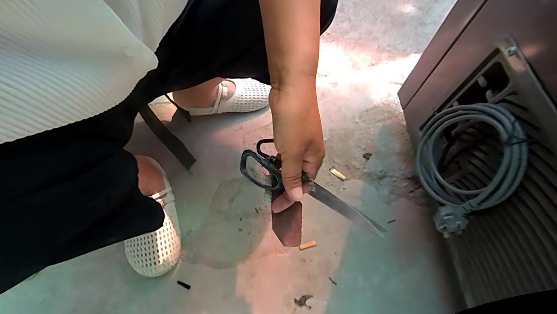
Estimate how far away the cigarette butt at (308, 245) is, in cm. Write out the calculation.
Endpoints: (299, 248), (316, 242)
Physical span ≈ 3.7 cm
Span in the image = √((316 − 299)² + (248 − 242)²) = 18 px
Focal length ≈ 240 px
Distance = focal length × physical span / span in the image = 240 × 3.7 / 18 = 49.3 cm
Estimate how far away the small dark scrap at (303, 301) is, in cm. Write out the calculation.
Endpoints: (294, 298), (311, 297)
Physical span ≈ 3.2 cm
Span in the image = √((311 − 294)² + (298 − 297)²) = 17 px
Distance = focal length × physical span / span in the image = 240 × 3.2 / 17 = 45.2 cm
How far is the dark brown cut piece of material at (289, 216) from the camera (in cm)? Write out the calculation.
Endpoints: (283, 190), (283, 245)
Physical span ≈ 6.6 cm
Span in the image = 245 − 190 = 55 px
Distance = focal length × physical span / span in the image = 240 × 6.6 / 55 = 28.8 cm
